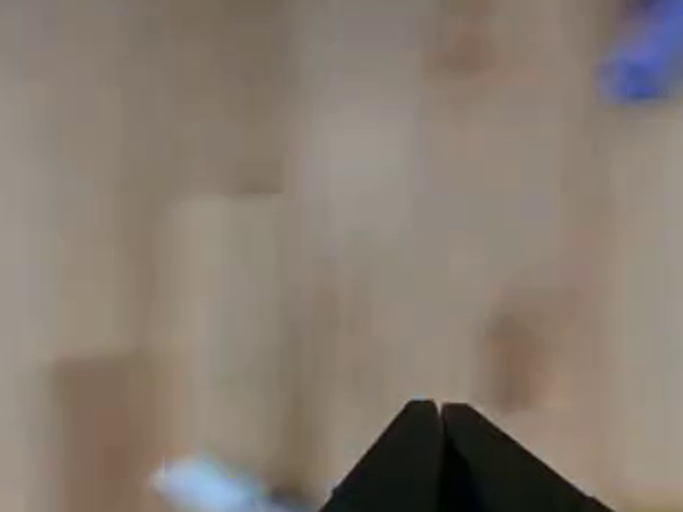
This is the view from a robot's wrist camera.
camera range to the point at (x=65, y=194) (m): 0.238
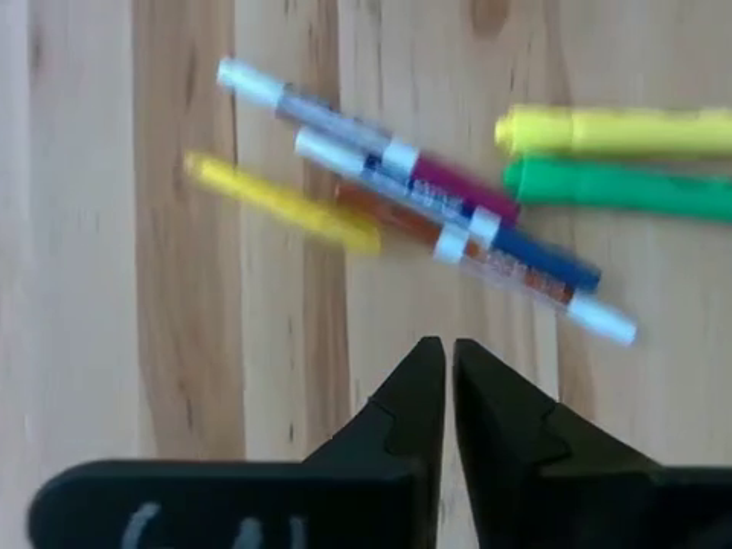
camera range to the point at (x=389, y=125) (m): 0.211
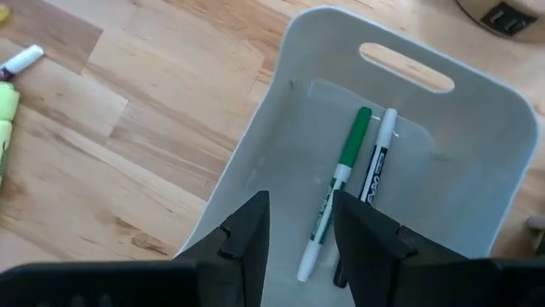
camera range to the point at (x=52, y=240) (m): 0.219
